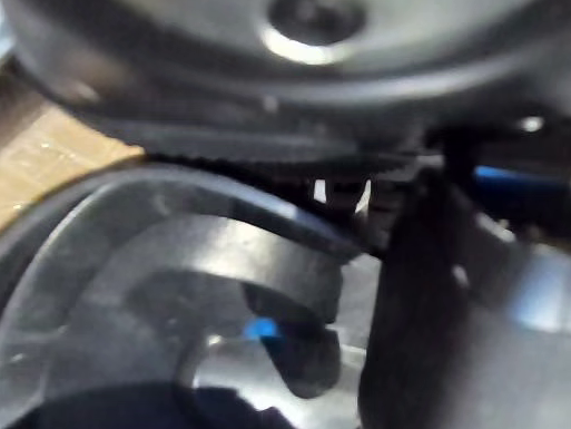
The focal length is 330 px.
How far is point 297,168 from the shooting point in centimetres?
6.5

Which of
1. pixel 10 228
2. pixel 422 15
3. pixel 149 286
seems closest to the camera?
pixel 422 15

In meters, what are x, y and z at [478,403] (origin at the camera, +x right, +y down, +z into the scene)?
(0.025, 0.025, 0.040)

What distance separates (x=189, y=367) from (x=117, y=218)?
0.056m

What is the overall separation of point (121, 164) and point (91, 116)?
0.026 m

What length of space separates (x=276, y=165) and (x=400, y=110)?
0.026 m

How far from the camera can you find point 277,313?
10.0 cm

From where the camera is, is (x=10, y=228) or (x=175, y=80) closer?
(x=175, y=80)

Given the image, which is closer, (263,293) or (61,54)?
(61,54)

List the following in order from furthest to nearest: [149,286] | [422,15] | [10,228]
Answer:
1. [149,286]
2. [10,228]
3. [422,15]

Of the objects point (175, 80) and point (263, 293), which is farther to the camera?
point (263, 293)

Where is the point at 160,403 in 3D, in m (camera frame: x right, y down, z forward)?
(-0.042, 0.065, 0.115)

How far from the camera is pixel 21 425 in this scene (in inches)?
4.03

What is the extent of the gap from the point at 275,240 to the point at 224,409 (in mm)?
64

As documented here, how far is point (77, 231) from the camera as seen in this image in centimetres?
8.9

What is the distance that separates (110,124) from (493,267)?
0.062 meters

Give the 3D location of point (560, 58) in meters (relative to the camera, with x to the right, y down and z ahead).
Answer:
(0.036, -0.021, 0.041)

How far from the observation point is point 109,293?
0.344ft

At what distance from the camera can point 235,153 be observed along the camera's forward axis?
0.061 m

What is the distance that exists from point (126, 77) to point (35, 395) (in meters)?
0.105

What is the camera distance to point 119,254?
101mm

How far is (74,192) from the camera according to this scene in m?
0.082

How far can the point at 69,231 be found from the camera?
88 millimetres
